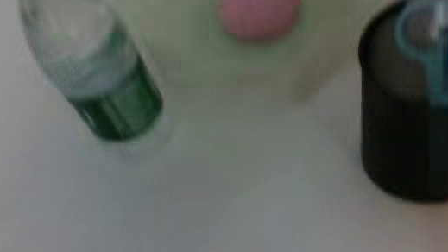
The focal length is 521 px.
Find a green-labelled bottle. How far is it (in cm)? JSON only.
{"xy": [98, 73], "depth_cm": 32.5}
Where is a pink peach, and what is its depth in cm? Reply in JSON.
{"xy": [259, 4], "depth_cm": 40.5}
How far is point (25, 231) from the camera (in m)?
0.40
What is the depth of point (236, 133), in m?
0.40
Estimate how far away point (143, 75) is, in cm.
35.0
